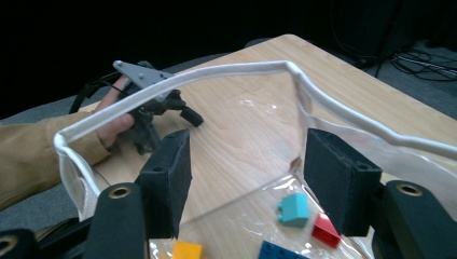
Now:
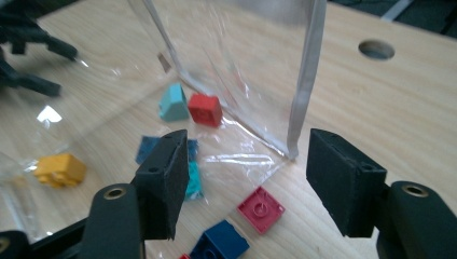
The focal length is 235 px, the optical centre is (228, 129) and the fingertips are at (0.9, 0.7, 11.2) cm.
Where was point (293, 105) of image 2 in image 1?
out of view
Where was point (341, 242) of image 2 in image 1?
out of view
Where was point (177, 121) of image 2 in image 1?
[292, 227]
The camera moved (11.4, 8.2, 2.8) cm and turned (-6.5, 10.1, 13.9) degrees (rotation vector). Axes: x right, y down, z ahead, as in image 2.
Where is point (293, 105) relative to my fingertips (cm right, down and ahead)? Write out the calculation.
Same point in image 1: out of view, so can't triangulate
Estimated depth ~ 17.1 cm
Right of the camera = (x - centre x) * depth / focal length = (293 - 228) * 17.1 / 235 = 4.7 cm
Down from the camera = (y - centre y) * depth / focal length = (105 - 129) * 17.1 / 235 = -1.7 cm
From the fingertips = (right, down, depth) - fingertips = (4.7, -1.7, 17.1) - (0.9, 0.7, 11.2) = (3.8, -2.4, 5.9) cm
Between the fingers? no
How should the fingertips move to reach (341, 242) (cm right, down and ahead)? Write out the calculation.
Same point in image 1: out of view, so can't triangulate
Estimated depth ~ 20.2 cm
Right of the camera = (x - centre x) * depth / focal length = (341 - 228) * 20.2 / 235 = 9.7 cm
Down from the camera = (y - centre y) * depth / focal length = (242 - 129) * 20.2 / 235 = 9.7 cm
From the fingertips = (right, down, depth) - fingertips = (9.7, 9.7, 20.2) - (0.9, 0.7, 11.2) = (8.8, 9.0, 9.0) cm
Between the fingers? no
